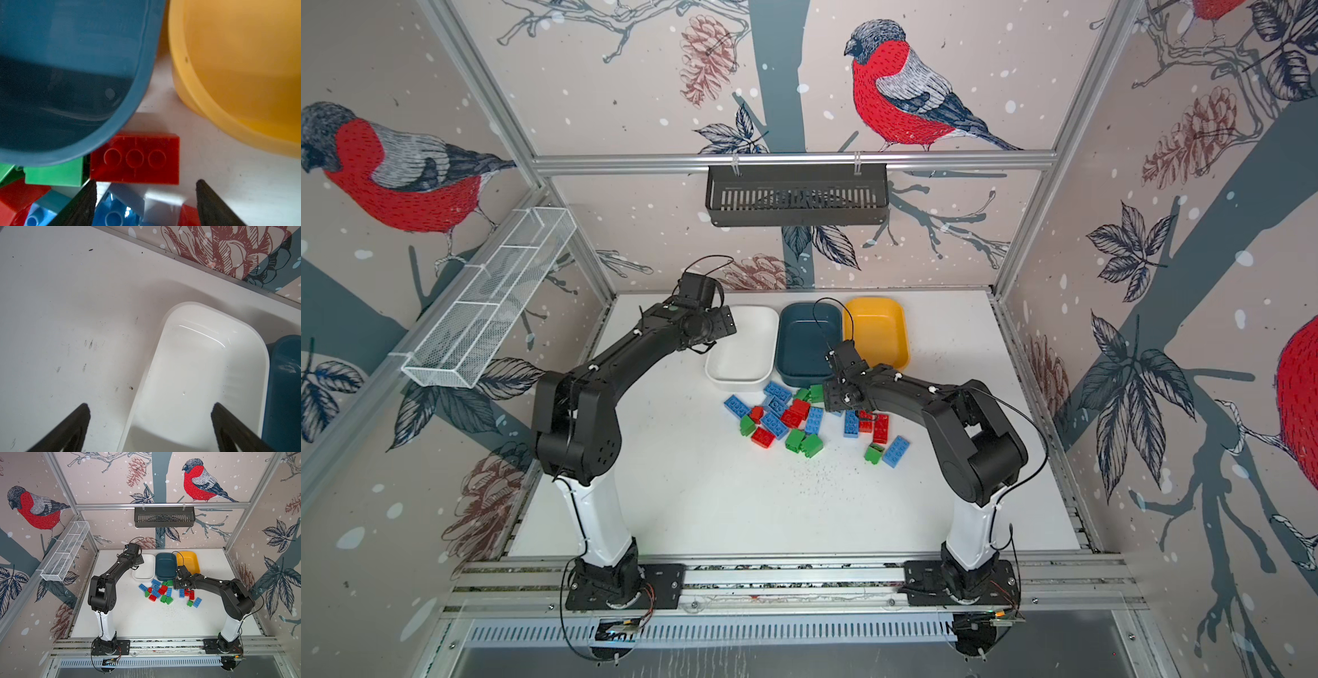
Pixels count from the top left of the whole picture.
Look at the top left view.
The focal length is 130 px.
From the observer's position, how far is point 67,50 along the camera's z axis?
0.378ft

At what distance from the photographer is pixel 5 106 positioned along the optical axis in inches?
4.25

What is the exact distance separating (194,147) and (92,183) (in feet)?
0.273

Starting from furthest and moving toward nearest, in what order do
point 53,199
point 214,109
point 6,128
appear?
point 53,199
point 6,128
point 214,109

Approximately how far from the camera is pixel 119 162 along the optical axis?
3.70 inches

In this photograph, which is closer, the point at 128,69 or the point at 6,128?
the point at 6,128

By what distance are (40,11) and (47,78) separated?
0.058 m

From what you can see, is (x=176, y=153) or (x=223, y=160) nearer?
(x=176, y=153)

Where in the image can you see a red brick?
(135, 159)

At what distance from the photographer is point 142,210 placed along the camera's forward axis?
0.109 meters

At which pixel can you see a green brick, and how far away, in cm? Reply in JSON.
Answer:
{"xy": [53, 173], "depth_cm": 8.6}

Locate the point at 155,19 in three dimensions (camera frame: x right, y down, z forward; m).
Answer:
(0.002, -0.035, 0.052)

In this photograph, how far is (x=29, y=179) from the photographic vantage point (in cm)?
8.5

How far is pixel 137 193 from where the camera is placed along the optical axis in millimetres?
117

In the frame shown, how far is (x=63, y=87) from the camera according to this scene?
114mm

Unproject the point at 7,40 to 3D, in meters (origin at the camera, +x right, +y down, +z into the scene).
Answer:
(-0.128, -0.061, 0.114)

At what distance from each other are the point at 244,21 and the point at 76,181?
175 mm

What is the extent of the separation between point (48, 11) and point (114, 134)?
5.43 inches

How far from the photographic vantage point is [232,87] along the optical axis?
4.54 inches

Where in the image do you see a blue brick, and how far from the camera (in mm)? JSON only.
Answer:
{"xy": [120, 211], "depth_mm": 100}
